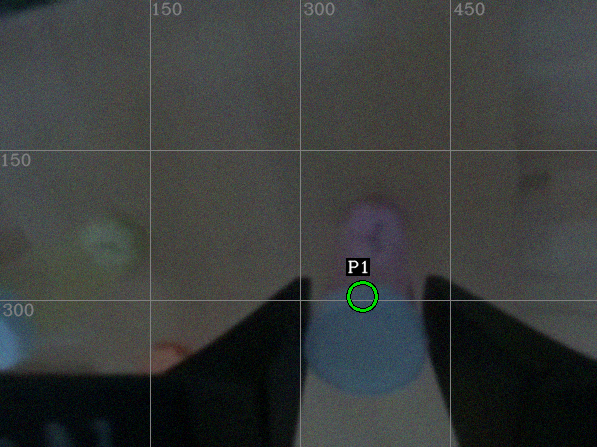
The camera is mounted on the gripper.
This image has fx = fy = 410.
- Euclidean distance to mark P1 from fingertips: 2.5 cm
